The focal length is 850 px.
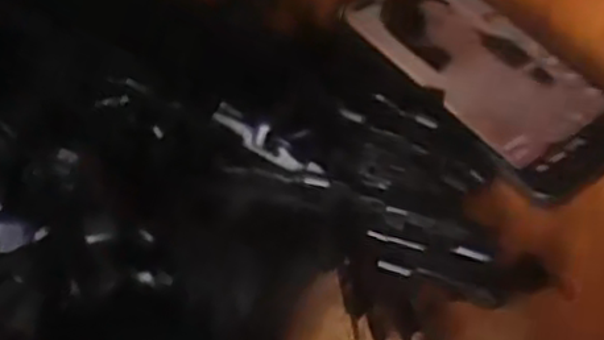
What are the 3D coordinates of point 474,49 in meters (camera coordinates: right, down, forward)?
(0.090, -0.063, 0.445)

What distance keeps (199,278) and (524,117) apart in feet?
0.593

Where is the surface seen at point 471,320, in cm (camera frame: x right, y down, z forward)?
(7.2, 6.4, 36.3)

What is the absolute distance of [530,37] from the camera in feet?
1.489

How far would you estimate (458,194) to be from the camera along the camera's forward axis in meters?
0.390

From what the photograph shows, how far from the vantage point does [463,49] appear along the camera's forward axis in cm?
44.6

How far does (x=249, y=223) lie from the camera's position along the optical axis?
35.7 cm

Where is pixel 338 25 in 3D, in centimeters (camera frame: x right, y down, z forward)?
(2.0, -7.9, 46.6)

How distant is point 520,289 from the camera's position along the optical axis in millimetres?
365

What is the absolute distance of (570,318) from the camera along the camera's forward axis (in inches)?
14.28

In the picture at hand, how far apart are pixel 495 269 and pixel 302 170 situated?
0.094 m

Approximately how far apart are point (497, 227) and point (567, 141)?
6.1cm

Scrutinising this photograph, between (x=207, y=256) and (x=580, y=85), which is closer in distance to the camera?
(x=207, y=256)

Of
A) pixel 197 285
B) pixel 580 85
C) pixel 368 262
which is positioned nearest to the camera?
pixel 197 285

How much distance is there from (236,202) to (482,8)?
0.199 m

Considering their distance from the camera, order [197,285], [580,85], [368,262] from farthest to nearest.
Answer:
[580,85] → [368,262] → [197,285]

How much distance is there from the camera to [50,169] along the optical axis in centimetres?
29.5

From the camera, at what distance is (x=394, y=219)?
0.377 m

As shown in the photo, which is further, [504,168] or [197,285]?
[504,168]

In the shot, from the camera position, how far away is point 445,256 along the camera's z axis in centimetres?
36.9

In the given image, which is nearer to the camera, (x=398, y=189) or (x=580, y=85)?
(x=398, y=189)

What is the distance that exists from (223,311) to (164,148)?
0.069 m

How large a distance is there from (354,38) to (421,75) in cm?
4.6
